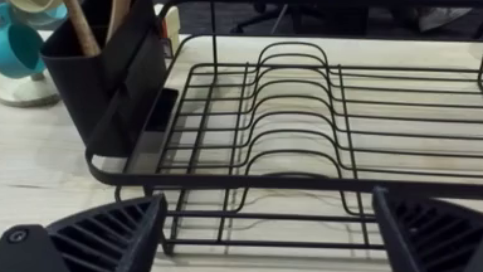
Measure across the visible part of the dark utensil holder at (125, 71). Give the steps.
Actual span ≈ 13.1 cm
Edge pixels: (84, 0), (144, 127)
Span in pixels = √((144 − 84)² + (127 − 0)²) = 140 px
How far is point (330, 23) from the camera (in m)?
2.35
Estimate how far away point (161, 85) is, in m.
0.47
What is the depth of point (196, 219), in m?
0.38
